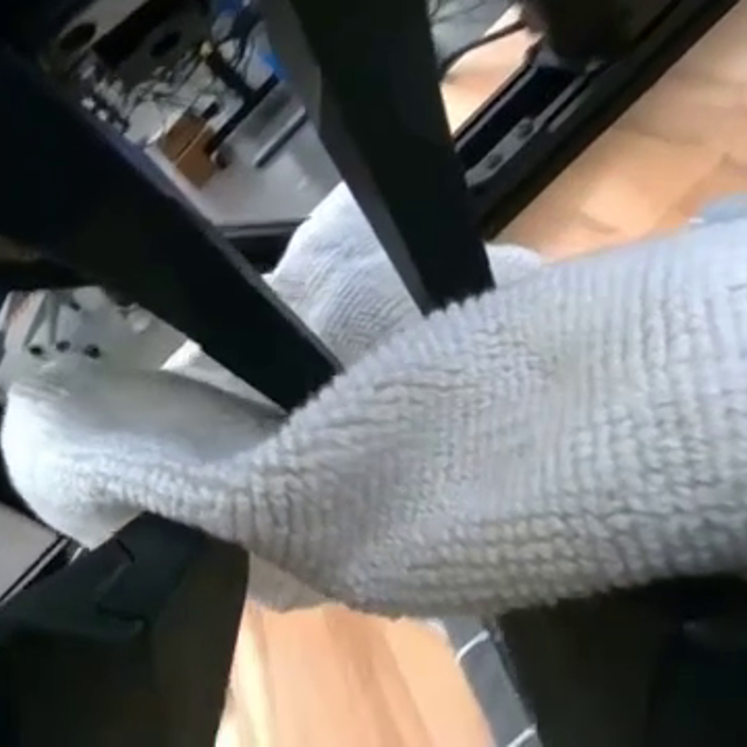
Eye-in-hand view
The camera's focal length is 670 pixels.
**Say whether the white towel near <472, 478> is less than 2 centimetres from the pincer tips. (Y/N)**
N

